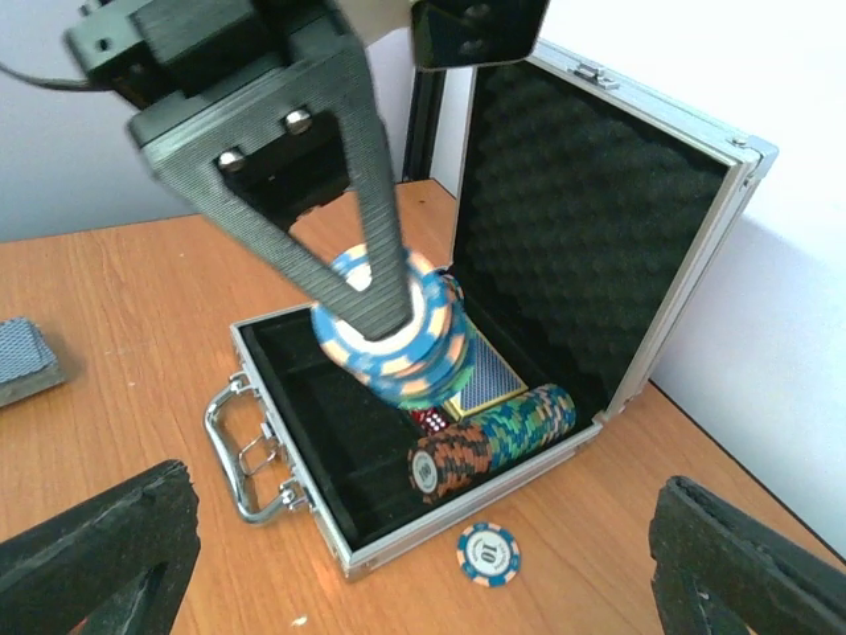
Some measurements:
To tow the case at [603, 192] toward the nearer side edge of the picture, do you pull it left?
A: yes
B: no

B

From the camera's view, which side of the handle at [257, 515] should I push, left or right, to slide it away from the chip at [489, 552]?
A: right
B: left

A

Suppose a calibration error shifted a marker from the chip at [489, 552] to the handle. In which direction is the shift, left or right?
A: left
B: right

A

